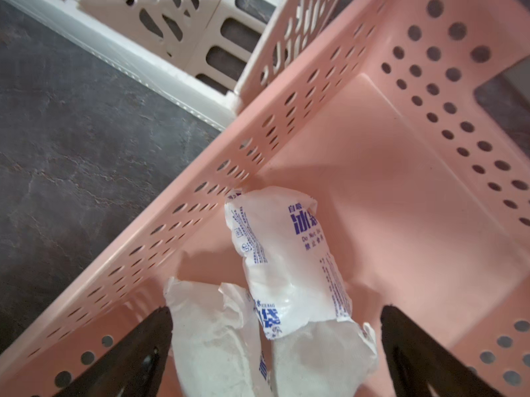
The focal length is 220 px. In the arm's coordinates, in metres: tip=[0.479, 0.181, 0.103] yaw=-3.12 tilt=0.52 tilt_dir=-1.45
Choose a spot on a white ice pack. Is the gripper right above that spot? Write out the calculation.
White ice pack: pixel (294, 280)
Going straight down, the gripper lands at: (284, 291)
Gap right in the image ≈ 0.006 m
Gap up in the image ≈ 0.006 m
Image right, in the arm's axes = (cos(yaw), sin(yaw)) = (cos(-3.12), sin(-3.12)) = (-1.000, -0.022)
Image up, in the arm's axes = (-sin(yaw), cos(yaw)) = (0.022, -1.000)
Move = gap right * image right + gap up * image up = 0.006 * (-1.000, -0.022) + 0.006 * (0.022, -1.000) = (-0.006, -0.006) m
New position = tip + move = (0.479, 0.181) + (-0.006, -0.006) = (0.473, 0.175) m
Length of the move = sqrt((-0.006)^2 + (-0.006)^2) = 0.008 m
Lined up (within 0.02 m)? 0.008 < 0.02, so yes
